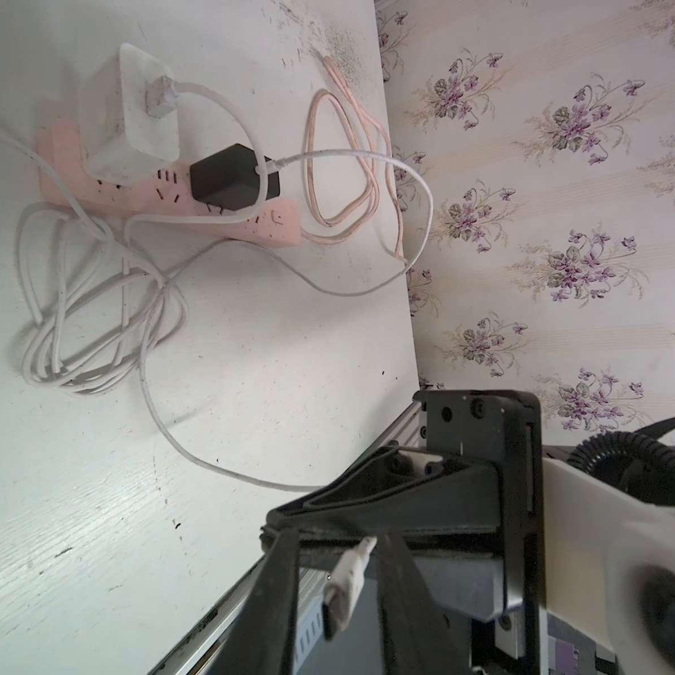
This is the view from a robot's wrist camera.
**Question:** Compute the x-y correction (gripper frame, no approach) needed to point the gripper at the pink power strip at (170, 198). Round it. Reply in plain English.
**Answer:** The sideways and vertical offset from the gripper's axis to the pink power strip at (170, 198) is 13 cm left and 4 cm up.

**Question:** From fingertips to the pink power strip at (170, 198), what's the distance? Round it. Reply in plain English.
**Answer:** Straight-line range from the fingertips to the pink power strip at (170, 198): 27 cm.

